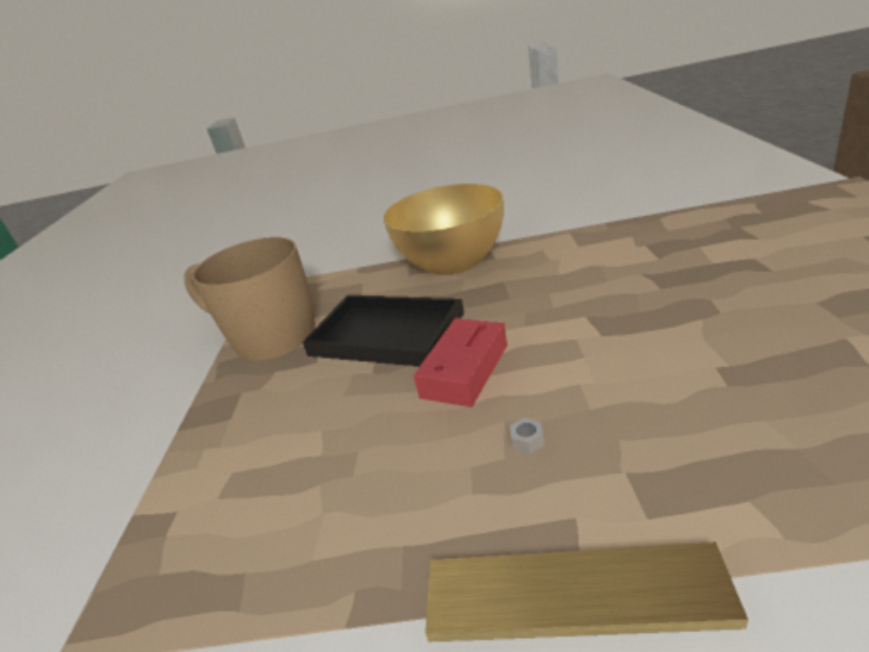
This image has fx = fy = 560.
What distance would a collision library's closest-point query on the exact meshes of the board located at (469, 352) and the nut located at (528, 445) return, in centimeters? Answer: 3.4
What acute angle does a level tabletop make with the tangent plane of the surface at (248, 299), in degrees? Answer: 88
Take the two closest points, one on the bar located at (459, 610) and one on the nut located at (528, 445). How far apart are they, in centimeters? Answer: 6.1
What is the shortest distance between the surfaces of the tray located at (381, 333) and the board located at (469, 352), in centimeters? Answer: 0.6
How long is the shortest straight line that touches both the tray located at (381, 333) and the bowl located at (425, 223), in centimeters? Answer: 3.7
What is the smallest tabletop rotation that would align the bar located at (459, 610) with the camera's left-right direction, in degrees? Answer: 3
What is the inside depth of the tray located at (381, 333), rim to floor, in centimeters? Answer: 0.9
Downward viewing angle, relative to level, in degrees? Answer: 32
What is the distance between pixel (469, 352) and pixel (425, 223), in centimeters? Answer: 20.5
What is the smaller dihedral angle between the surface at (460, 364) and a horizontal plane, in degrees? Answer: 0
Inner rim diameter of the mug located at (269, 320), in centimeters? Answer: 7.2
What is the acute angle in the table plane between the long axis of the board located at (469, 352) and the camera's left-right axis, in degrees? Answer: 65
